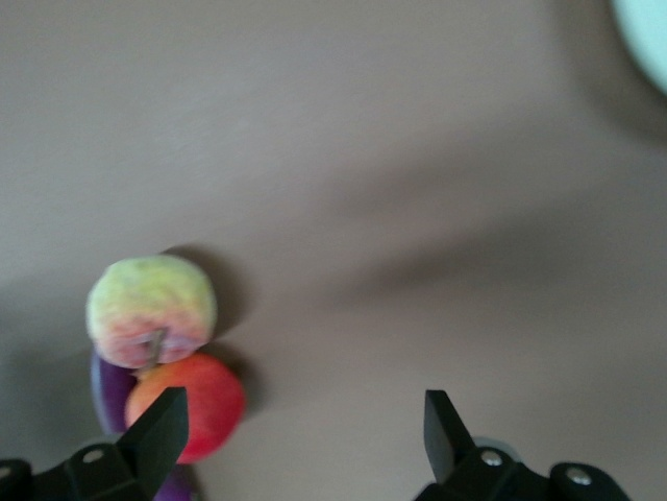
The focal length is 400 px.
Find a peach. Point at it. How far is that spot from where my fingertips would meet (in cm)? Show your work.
Where the fingertips would meet: pixel (309, 399), depth ≈ 16.4 cm
Peach: pixel (147, 296), depth ≈ 24.8 cm
Ahead = object depth - fingertip depth = 24.8 - 16.4 = 8.4 cm
Right of the fingertips ≈ -10.6 cm
Down from the fingertips ≈ -3.2 cm
Straight-line distance = √(ahead² + right² + down²) = √(8.4² + (-10.6)² + (-3.2)²) = 13.9 cm
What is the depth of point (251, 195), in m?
0.29
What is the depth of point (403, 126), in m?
0.27
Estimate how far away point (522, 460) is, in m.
0.33
